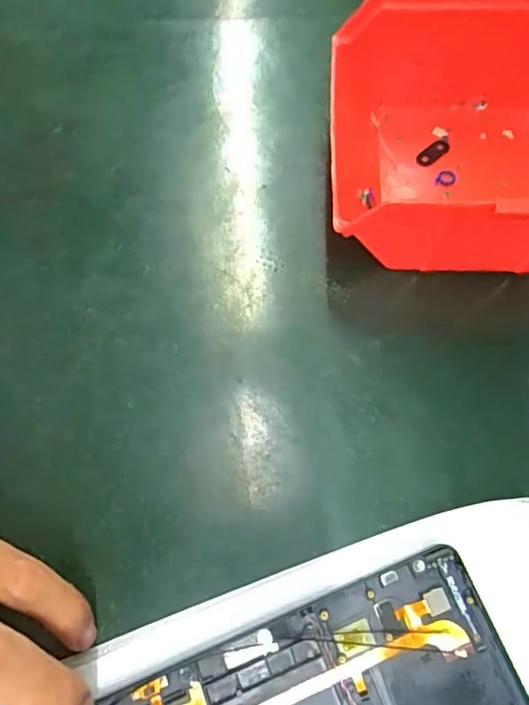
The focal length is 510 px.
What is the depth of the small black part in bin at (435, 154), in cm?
28.3
